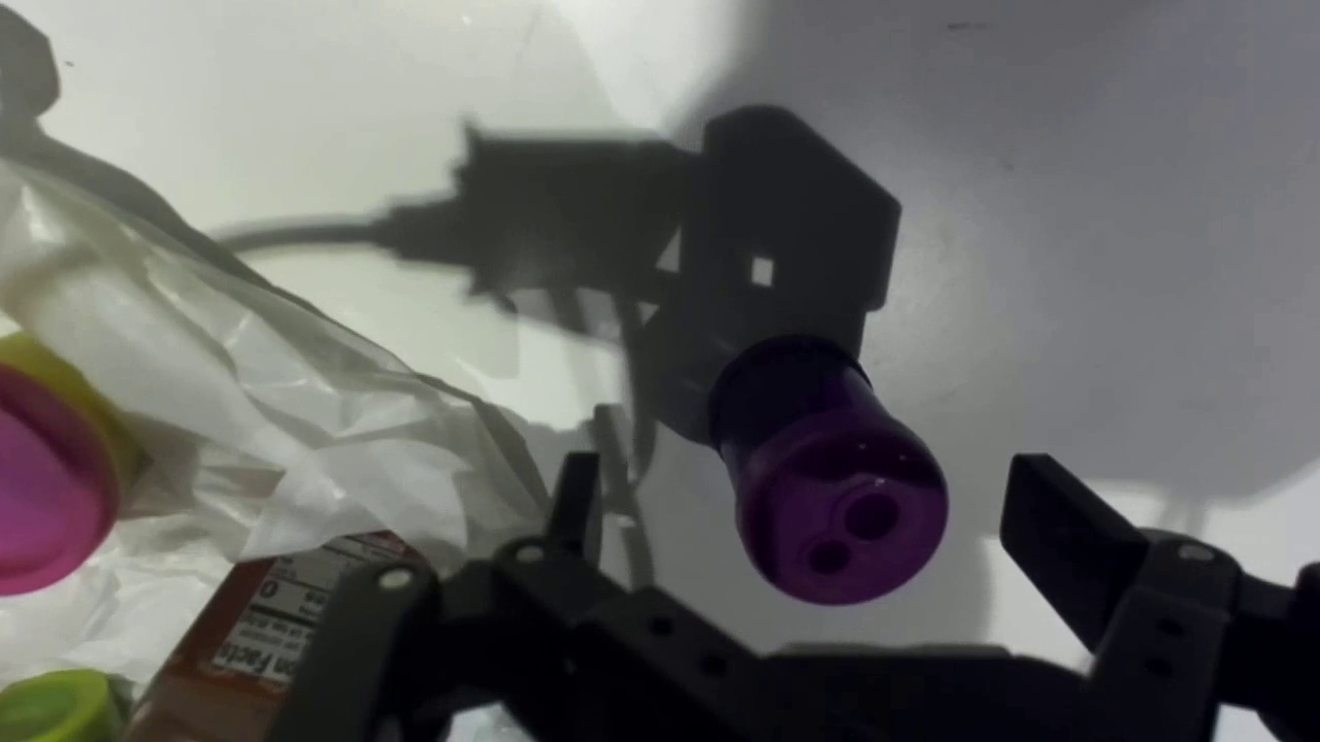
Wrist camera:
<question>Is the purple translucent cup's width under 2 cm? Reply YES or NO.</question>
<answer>NO.</answer>
